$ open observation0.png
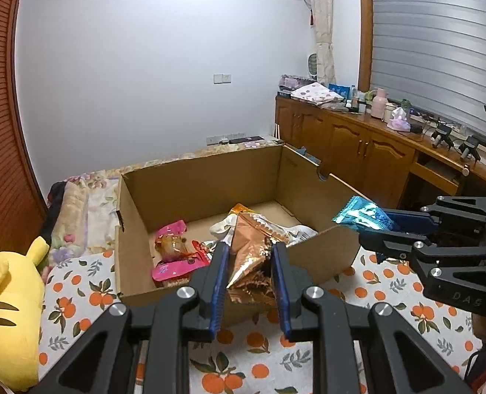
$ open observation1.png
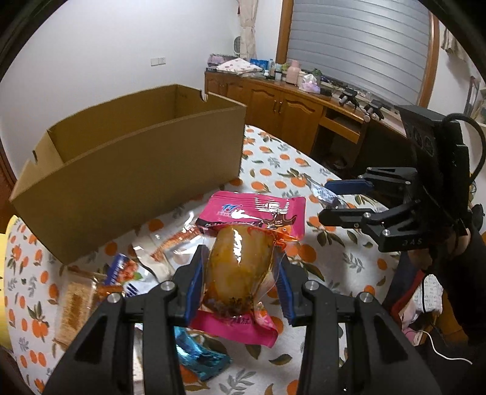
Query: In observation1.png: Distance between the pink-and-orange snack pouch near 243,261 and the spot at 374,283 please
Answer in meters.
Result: Roughly 0.21 m.
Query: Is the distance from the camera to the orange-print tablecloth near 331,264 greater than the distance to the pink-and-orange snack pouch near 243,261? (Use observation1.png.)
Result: Yes.
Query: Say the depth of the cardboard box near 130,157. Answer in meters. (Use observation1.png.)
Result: 0.16 m from the camera.
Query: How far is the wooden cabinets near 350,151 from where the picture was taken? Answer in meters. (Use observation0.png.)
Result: Looks like 1.52 m.
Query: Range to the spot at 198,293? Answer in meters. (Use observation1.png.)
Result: Its depth is about 0.08 m.
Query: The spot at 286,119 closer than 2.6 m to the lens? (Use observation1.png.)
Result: Yes.
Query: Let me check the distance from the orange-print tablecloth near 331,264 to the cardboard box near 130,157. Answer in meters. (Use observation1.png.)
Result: 0.26 m
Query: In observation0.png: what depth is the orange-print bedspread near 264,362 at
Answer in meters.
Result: The orange-print bedspread near 264,362 sits about 0.21 m away.
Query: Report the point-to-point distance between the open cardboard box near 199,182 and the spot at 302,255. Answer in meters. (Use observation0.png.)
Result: Roughly 0.23 m in a straight line.
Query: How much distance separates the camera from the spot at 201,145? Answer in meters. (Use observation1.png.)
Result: That's 0.21 m.
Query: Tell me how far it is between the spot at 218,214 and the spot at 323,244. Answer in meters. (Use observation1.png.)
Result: ~0.16 m
